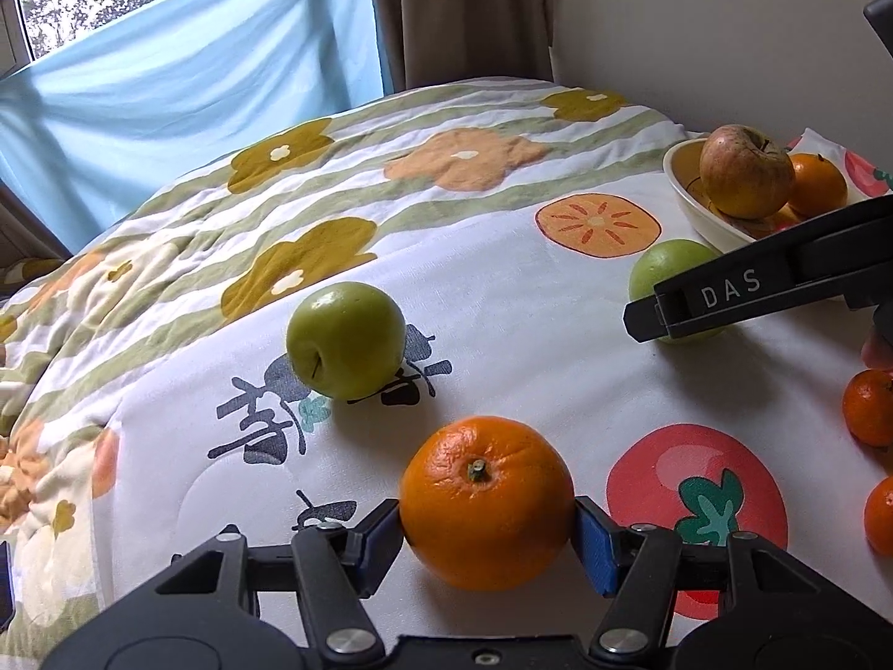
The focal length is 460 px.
Query: Nudge the small orange fruit at [487, 494] a little rightward in the picture: are the red cherry tomato at [693, 481] and the small orange fruit at [487, 494] then further apart or closer together?
Result: Closer together.
Query: A person stands across from the camera looking straight at it. To that person, is the small orange fruit at [487, 494] on the right or left side of the red cherry tomato at [693, 481]?
Result: Right.
